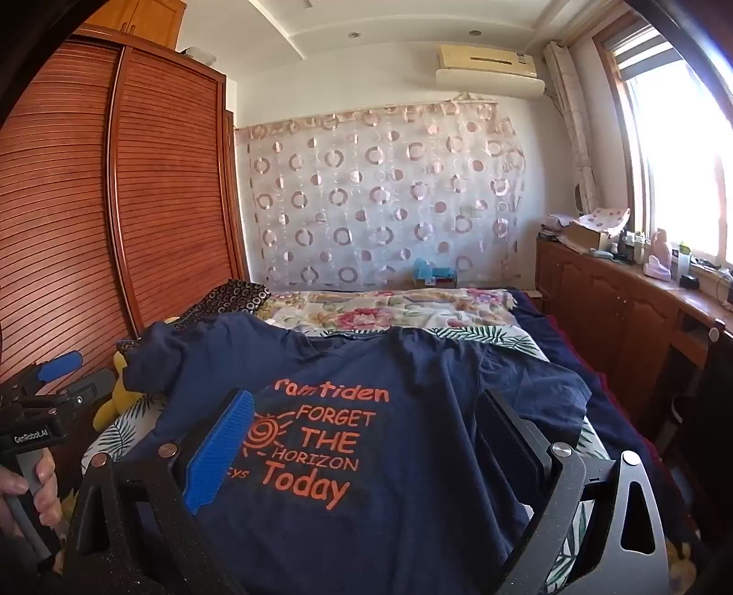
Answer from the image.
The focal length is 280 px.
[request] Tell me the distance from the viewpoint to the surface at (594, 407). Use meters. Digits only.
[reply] 0.56
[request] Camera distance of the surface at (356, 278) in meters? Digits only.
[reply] 2.28
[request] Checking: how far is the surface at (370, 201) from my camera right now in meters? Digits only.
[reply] 2.05
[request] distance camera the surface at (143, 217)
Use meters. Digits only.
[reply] 0.76
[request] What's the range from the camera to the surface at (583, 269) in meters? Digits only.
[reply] 1.31
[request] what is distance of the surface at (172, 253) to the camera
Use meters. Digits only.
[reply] 0.95
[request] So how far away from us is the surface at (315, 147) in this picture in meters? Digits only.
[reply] 1.94
